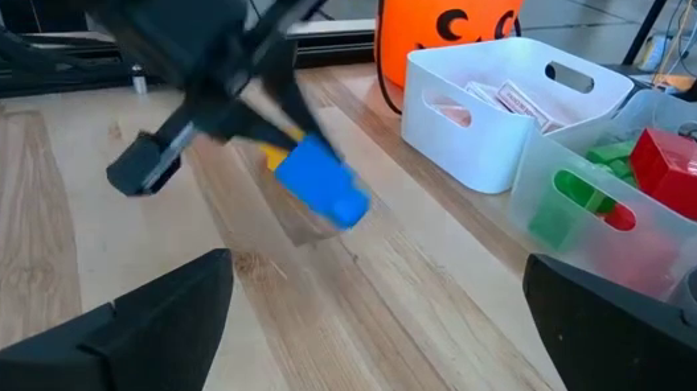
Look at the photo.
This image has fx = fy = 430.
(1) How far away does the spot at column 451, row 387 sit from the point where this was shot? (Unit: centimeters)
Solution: Roughly 23.1 centimeters.
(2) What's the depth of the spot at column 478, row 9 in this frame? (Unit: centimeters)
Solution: Around 44.8 centimeters.
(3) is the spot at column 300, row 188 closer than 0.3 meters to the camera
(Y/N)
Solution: Y
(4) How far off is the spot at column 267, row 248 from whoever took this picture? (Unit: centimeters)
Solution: Around 29.4 centimeters.
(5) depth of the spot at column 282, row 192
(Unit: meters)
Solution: 0.346 meters or so.
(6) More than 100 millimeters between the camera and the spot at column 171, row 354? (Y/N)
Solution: N
